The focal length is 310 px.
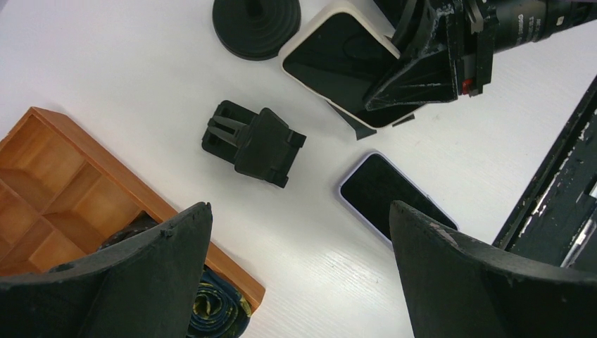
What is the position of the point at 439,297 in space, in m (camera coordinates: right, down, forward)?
(0.042, 0.040, 0.094)

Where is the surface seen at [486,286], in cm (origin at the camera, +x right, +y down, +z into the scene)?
(4.2, 2.7, 7.0)

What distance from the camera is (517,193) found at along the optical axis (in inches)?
14.99

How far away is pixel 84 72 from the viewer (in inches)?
15.43

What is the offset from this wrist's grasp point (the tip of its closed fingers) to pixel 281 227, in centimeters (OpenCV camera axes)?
(-2.5, 5.4, 23.6)

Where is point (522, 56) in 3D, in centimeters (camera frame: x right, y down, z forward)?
(27.8, -14.4, 38.3)

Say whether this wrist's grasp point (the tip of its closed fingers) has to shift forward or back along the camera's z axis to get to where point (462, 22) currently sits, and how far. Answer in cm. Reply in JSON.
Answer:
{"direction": "forward", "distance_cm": 4.4}

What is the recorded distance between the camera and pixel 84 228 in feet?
1.22

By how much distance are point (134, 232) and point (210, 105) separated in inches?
6.85

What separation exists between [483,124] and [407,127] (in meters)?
0.10

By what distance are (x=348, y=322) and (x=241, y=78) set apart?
338 mm

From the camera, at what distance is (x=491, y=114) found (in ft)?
1.26

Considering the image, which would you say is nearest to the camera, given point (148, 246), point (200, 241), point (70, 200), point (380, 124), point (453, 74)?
point (148, 246)

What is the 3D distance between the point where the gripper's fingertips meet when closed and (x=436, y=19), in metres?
0.15

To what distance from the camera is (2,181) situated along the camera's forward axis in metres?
0.34

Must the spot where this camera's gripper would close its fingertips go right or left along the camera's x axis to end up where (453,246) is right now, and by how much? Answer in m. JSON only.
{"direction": "right", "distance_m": 0.046}

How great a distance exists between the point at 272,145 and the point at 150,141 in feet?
0.57

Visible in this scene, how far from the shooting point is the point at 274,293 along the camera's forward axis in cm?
38.4

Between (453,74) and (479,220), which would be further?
(479,220)

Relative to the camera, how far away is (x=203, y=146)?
37.6cm

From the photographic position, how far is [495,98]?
0.38m

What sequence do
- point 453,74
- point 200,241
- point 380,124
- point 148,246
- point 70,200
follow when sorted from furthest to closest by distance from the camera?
1. point 70,200
2. point 380,124
3. point 453,74
4. point 200,241
5. point 148,246

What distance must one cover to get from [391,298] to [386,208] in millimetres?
116

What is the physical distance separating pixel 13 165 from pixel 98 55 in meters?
0.17

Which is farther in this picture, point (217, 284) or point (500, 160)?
point (500, 160)

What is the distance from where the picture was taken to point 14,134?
345mm

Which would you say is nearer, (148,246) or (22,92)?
(148,246)
